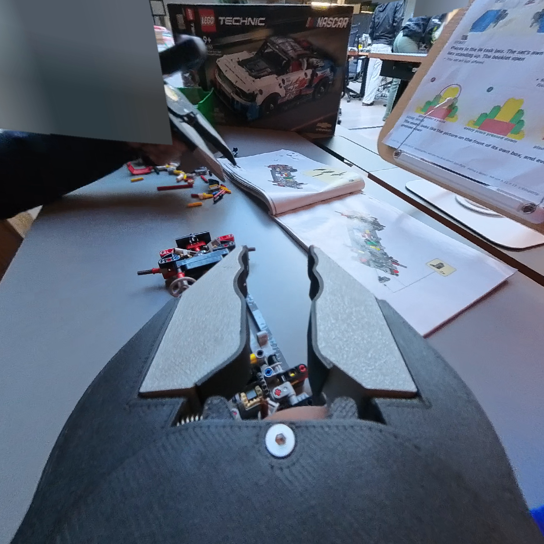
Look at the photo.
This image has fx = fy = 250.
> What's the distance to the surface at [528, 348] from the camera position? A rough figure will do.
22 cm
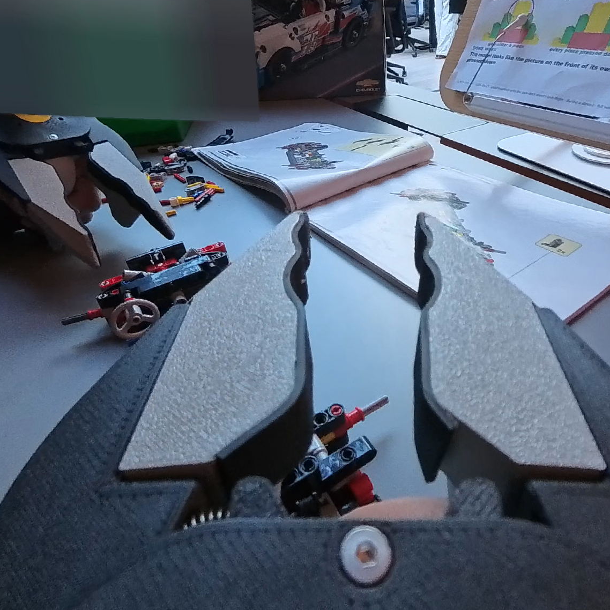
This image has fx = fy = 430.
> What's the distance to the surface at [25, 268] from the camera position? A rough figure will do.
41 cm
